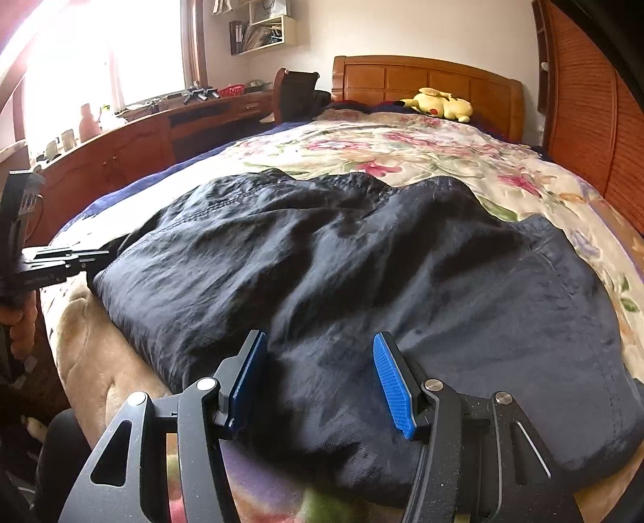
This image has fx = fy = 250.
[request] Say the depth of the chair at pixel (296, 95). Answer in centimeters.
[reply] 121.6 centimetres
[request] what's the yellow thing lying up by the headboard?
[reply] it's a yellow plush toy.
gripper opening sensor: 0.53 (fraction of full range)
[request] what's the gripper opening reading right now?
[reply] 0.53 of full range
[request] How much is the distance from the wooden desk at pixel (133, 141) to the surface at (340, 68)? Answer in centimeters.
[reply] 155.9 centimetres
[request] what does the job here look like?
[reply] handling or folding a dark garment
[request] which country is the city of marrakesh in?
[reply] marrakesh is in morocco.
[request] between the wooden desk at pixel (133, 141) and the surface at (340, 68) which is further from camera
[reply] the surface at (340, 68)
[request] quick q: the surface at (475, 81) farther from cam than the surface at (242, 386)?
[reply] yep
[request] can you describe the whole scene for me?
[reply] it's a bedroom with a bright window on the left and wooden furniture around a bed with a floral cover. a dark piece of clothing is spread out on the bed, and a gripper with blue pads reaches in from the bottom. another gripper held by a hand shows at the left edge.
